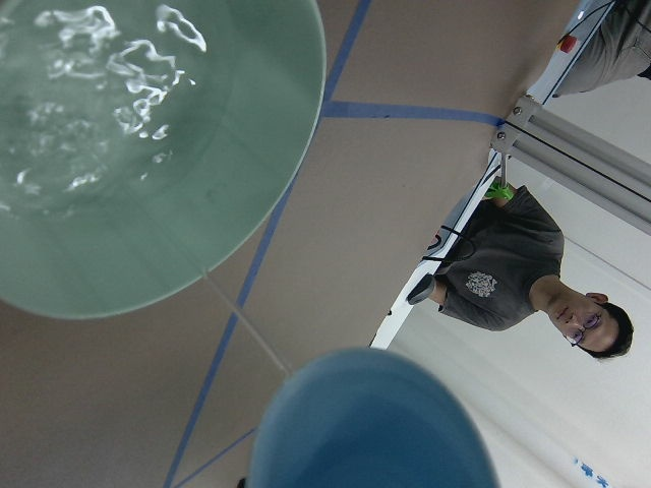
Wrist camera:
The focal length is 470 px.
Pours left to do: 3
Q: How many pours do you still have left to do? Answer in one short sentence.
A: I have 3 pours left to do.
Q: Which is closer to where the photo was taken from, the point at (389, 356) or the bowl near (244, 214)?
A: point at (389, 356)
Q: Quick one: depth of the point at (59, 99)? I need it in m. Number only.
A: 0.142
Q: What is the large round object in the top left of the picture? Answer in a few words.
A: A pale green bowl
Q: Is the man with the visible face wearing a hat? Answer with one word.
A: No
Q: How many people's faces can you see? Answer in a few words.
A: One face
Q: Could you tell me how far apart the point at (206, 218) and the bowl near (244, 214) really are? I need it in m. Number only.
A: 0.015
Q: How much farther from the camera is the point at (634, 192) than the point at (206, 218)? I need it in m. Number only.
A: 0.334
